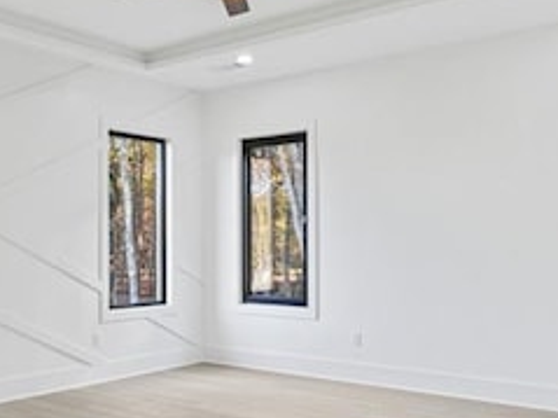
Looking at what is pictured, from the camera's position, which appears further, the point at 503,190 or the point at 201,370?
the point at 201,370

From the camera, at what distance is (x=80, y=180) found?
5.92m

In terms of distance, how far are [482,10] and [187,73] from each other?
2.60 metres

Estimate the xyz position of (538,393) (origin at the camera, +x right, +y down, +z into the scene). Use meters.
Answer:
(1.81, 1.31, 5.21)

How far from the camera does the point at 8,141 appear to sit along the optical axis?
5370mm

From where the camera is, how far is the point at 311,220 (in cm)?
645

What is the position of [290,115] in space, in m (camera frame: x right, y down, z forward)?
(0.08, -0.83, 6.58)

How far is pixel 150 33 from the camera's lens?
5.58 m

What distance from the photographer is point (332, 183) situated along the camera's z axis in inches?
250

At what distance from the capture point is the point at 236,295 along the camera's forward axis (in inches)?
271

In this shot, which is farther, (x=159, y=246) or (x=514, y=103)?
(x=159, y=246)

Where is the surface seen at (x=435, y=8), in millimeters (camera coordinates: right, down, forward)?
(980, -1274, 4777)

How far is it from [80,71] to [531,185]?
363 centimetres

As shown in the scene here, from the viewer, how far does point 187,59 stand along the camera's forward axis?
591 centimetres

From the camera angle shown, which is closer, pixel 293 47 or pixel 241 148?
pixel 293 47

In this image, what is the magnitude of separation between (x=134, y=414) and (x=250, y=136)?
2.97 metres

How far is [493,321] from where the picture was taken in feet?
17.8

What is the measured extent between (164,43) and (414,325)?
304 centimetres

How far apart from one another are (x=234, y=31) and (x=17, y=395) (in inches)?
127

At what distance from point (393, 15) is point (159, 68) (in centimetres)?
219

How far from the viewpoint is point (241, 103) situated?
22.7 ft
